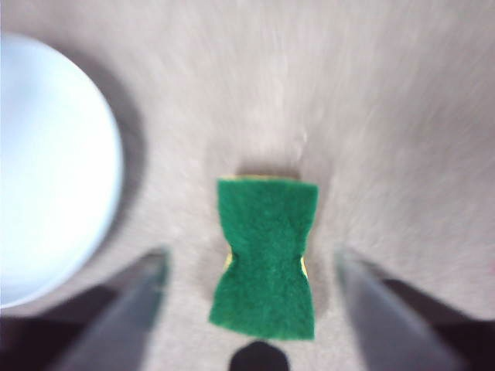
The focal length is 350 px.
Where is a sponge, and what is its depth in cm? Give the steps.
Position in the image: (267, 256)
Edges: (261, 338), (268, 176)
Size in pixels = √((268 - 261)² + (338 - 176)²) = 162 px
Physical size ≈ 10.0 cm
Depth = focal length · physical size / size in pixels = 350 · 10.0 / 162 = 21.6 cm
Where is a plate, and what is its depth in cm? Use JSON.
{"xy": [46, 171], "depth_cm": 27.2}
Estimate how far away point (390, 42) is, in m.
0.26
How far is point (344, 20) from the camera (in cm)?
26.3
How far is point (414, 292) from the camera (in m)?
0.10
